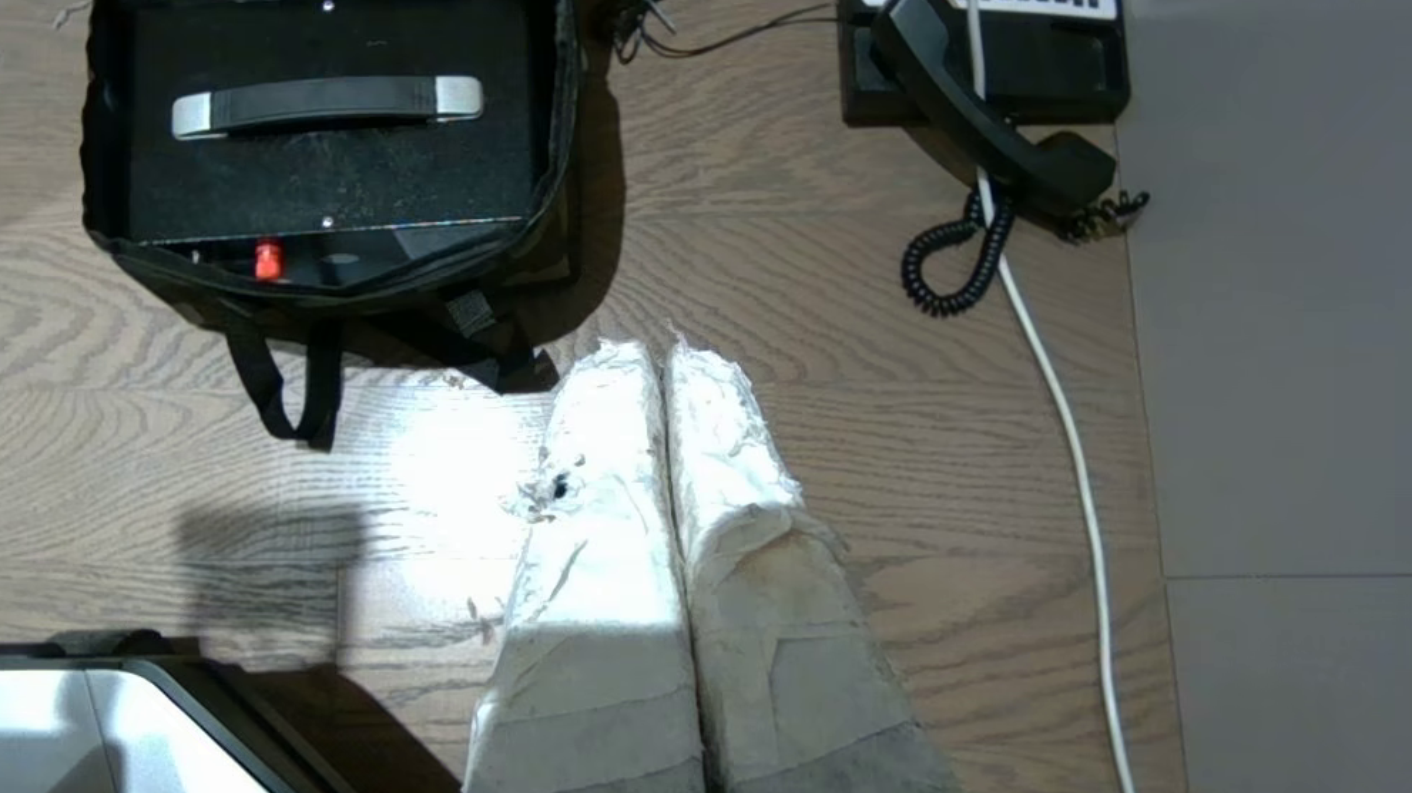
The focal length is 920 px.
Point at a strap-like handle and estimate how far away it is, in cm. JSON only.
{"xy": [355, 98], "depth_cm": 57.7}
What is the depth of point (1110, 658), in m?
0.665
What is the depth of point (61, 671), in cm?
42.5
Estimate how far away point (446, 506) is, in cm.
69.7
